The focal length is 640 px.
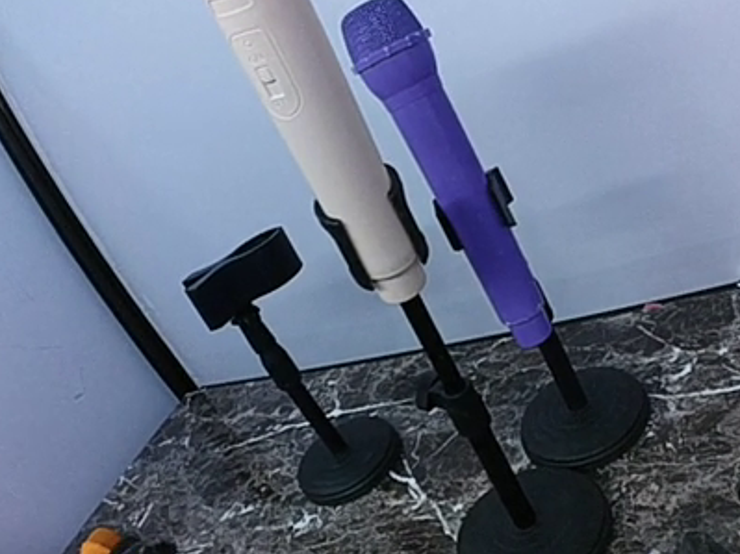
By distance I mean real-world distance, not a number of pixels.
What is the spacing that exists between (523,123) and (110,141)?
1.755 ft

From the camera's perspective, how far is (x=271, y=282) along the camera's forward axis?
525 mm

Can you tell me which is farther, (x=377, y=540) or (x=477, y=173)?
(x=377, y=540)

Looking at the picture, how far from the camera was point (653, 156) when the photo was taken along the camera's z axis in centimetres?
51.7

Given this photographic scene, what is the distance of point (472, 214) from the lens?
36.6cm

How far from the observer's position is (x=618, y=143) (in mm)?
526

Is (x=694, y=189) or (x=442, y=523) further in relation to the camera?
(x=694, y=189)

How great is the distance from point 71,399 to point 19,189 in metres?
0.32

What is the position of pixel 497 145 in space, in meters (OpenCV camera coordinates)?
(0.119, -0.123, 0.576)

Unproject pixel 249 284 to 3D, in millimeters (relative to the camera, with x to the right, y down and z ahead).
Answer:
(-100, 6, 519)

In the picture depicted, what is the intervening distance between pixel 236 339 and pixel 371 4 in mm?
645

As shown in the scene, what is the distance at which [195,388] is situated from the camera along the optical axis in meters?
1.02

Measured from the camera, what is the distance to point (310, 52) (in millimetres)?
218

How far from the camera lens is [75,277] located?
909mm

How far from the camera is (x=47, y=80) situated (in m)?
0.77

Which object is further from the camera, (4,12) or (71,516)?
(71,516)

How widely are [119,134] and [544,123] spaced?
532 millimetres

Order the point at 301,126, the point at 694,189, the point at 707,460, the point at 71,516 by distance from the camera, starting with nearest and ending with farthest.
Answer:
1. the point at 301,126
2. the point at 707,460
3. the point at 694,189
4. the point at 71,516

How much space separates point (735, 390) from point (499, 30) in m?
0.36

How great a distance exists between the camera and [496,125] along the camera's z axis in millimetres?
565

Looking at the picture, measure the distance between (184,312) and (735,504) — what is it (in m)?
0.77

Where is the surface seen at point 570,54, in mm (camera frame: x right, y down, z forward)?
(169, -190, 500)

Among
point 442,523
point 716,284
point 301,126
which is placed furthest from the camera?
point 716,284
